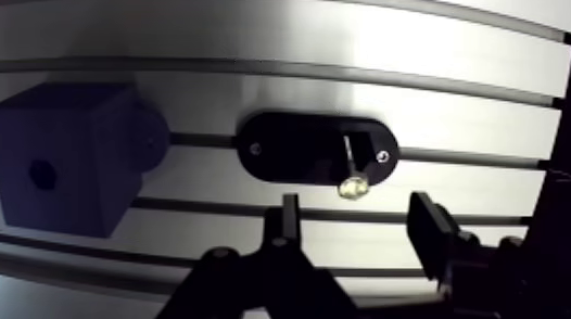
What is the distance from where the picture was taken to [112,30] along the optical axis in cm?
24.1

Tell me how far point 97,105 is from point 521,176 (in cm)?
29.3

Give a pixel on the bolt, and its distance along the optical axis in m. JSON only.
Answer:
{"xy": [351, 170], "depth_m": 0.230}

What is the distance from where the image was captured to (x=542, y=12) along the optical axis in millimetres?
236

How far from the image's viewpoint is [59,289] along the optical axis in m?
0.302

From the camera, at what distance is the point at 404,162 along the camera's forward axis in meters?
0.277

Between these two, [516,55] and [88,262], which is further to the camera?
[88,262]

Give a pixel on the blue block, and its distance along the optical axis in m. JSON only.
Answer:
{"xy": [63, 165], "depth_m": 0.199}

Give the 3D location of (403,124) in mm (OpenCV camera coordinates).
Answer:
(77, -23, 266)

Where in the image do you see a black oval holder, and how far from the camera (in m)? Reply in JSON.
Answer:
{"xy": [291, 145], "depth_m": 0.255}

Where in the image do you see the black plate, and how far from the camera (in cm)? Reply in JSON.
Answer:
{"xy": [318, 149], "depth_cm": 25.9}

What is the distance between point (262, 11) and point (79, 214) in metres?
0.158

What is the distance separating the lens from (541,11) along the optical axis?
23.6 centimetres

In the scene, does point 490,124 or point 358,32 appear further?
point 490,124

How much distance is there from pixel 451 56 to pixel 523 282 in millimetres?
174

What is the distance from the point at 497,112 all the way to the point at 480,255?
6.98 inches

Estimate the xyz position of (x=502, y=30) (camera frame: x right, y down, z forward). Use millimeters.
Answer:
(145, -87, 243)

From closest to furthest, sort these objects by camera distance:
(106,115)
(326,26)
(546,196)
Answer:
(106,115), (326,26), (546,196)

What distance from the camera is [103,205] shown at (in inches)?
8.26

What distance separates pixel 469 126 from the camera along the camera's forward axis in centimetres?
26.7

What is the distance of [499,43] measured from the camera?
0.246m
